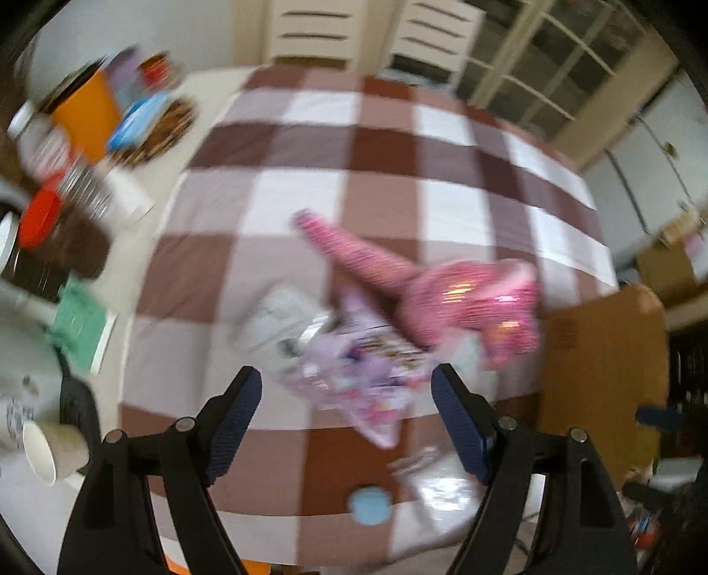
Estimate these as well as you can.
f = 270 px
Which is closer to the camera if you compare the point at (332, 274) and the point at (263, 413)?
point at (263, 413)
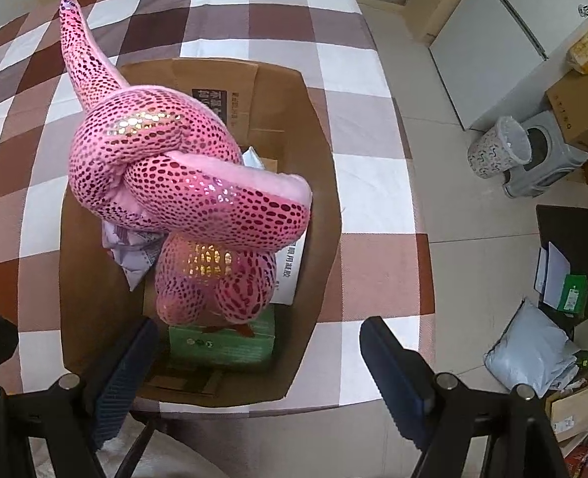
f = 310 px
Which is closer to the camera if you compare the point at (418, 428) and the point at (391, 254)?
point at (418, 428)
